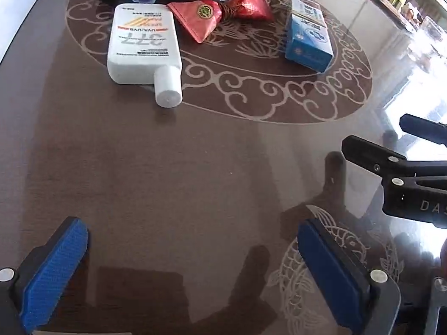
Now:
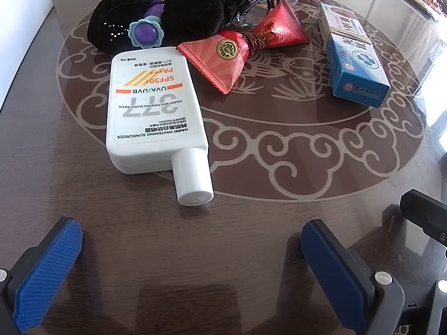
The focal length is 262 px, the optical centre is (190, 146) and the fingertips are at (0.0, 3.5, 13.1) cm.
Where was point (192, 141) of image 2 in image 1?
[171, 62]
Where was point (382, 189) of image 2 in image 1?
[317, 128]
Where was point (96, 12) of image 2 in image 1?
out of view
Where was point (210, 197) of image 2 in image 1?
[179, 100]
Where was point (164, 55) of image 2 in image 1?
[156, 9]
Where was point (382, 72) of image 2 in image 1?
[328, 46]
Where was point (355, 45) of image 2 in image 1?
[311, 25]
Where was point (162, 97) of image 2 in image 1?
[151, 35]
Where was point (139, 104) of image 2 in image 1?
[134, 37]
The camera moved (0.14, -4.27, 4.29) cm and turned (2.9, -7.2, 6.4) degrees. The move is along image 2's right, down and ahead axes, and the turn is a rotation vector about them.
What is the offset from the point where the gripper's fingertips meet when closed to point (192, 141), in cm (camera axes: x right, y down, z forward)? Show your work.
Same point in image 1: (171, 62)
Lens distortion: too large to triangulate
Depth ≈ 12.1 cm
Right of the camera = (x - centre x) × depth / focal length = (192 - 190) × 12.1 / 262 = 0.1 cm
Down from the camera = (y - centre y) × depth / focal length = (141 - 146) × 12.1 / 262 = -0.2 cm
Offset = (right, down, depth) - fingertips = (0.1, -0.2, 12.1) - (0.0, 3.5, 13.1) = (0.1, -3.7, -1.0) cm
Between the fingers? no
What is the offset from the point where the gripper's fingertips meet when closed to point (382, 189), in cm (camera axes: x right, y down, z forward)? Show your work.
Same point in image 1: (317, 128)
Lens distortion: too large to triangulate
Depth ≈ 12.4 cm
Right of the camera ≈ 11.5 cm
Down from the camera ≈ 2.6 cm
Offset = (right, down, depth) - fingertips = (11.5, 2.6, 12.4) - (0.0, 3.5, 13.1) = (11.5, -0.9, -0.7) cm
Between the fingers? no
